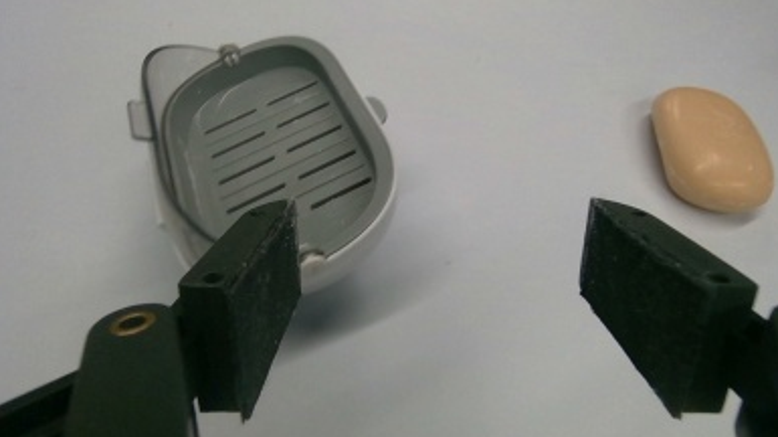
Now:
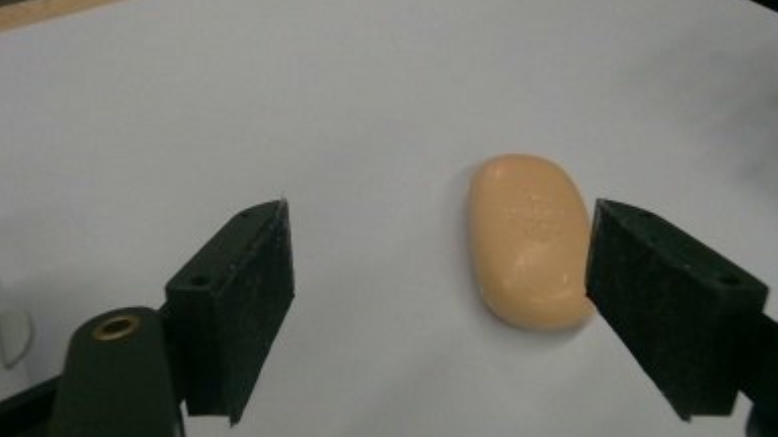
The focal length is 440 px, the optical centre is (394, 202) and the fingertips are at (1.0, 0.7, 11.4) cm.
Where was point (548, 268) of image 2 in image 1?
[735, 160]
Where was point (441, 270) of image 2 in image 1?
[629, 163]
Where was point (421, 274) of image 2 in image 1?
[613, 163]
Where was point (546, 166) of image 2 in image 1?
[718, 96]
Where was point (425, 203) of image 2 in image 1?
[610, 118]
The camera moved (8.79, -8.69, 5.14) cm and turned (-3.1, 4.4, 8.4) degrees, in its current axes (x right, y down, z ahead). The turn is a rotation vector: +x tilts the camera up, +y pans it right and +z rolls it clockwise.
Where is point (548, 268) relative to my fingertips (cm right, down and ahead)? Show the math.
Same point in image 1: (735, 160)
Lens distortion: small
With the camera's turn undone = (735, 160) rotated by (3.1, -4.4, -8.4) degrees = (676, 94)
Parallax in y = 94 − 268 = -174 px
Pixels from centre = 94 − 202 = -108 px
Depth = (focal length × move down − pixels from centre × move ahead) ÷ parallax = (440 × (-8.69) − (-108) × 5.14) ÷ (-174) = (-3823.6 − (-555.12)) ÷ (-174) = -3268.48 ÷ (-174) = 18.8 cm
Right of the camera = (x − centre x) × depth ÷ focal length = (548 − 394) × 18.8 ÷ 440 = 6.6 cm
Down from the camera = (y − centre y) × depth ÷ focal length = (268 − 202) × 18.8 ÷ 440 = 2.8 cm
Offset = (right, down, depth) − fingertips = (6.6, 2.8, 18.8) − (1.0, 0.7, 11.4) = (5.6, 2.1, 7.4) cm
Would closing now pinch that exact spot? no
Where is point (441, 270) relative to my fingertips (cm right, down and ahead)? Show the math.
Same point in image 1: (629, 163)
Lens distortion: small
With the camera's turn undone = (629, 163) rotated by (3.1, -4.4, -8.4) degrees = (579, 110)
Parallax in y = 110 − 270 = -160 px
Pixels from centre = 110 − 202 = -92 px
Depth = (focal length × move down − pixels from centre × move ahead) ÷ parallax = (440 × (-8.69) − (-92) × 5.14) ÷ (-160) = (-3823.6 − (-472.88)) ÷ (-160) = -3350.72 ÷ (-160) = 20.9 cm
Right of the camera = (x − centre x) × depth ÷ focal length = (441 − 394) × 20.9 ÷ 440 = 2.2 cm
Down from the camera = (y − centre y) × depth ÷ focal length = (270 − 202) × 20.9 ÷ 440 = 3.2 cm
Offset = (right, down, depth) − fingertips = (2.2, 3.2, 20.9) − (1.0, 0.7, 11.4) = (1.2, 2.5, 9.5) cm
Would closing now pinch that exact spot? no
